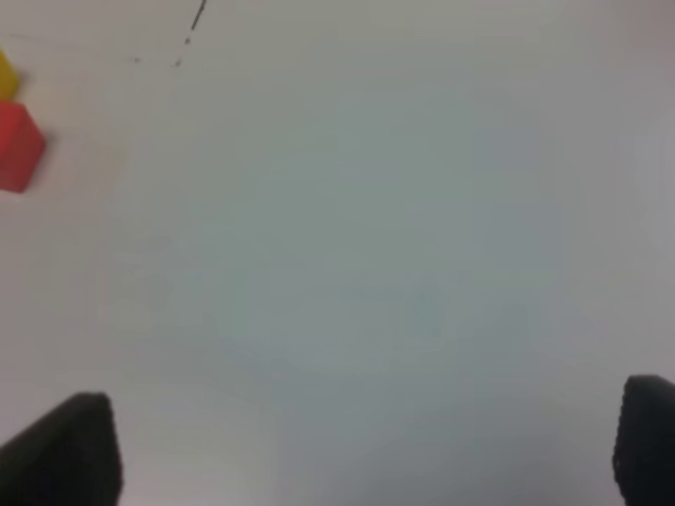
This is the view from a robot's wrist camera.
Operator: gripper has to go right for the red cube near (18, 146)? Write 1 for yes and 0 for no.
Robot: 0
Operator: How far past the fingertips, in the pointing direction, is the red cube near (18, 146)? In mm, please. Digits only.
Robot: 254
